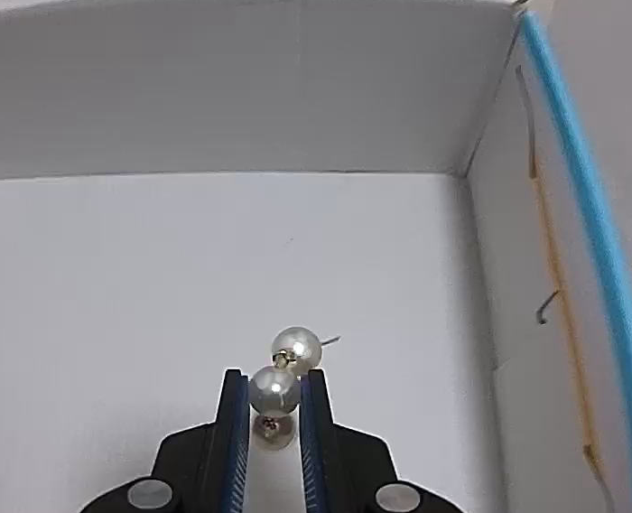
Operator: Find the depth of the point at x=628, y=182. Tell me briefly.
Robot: Depth: 308 mm.
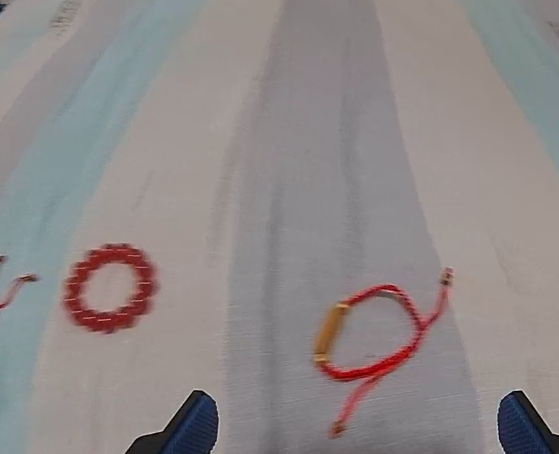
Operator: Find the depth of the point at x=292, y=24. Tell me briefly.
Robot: Depth: 521 mm.
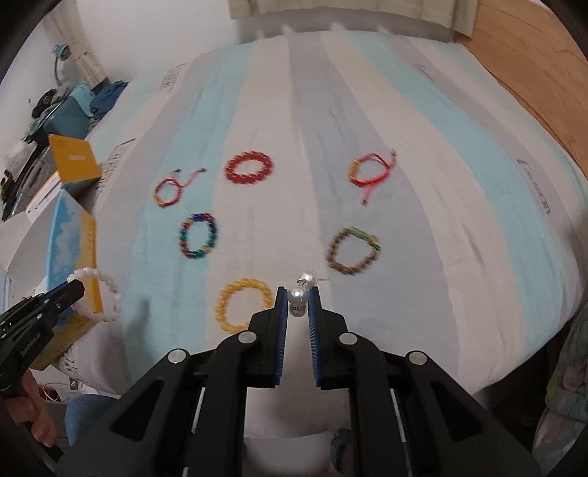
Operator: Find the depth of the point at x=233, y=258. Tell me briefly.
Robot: Depth: 271 mm.
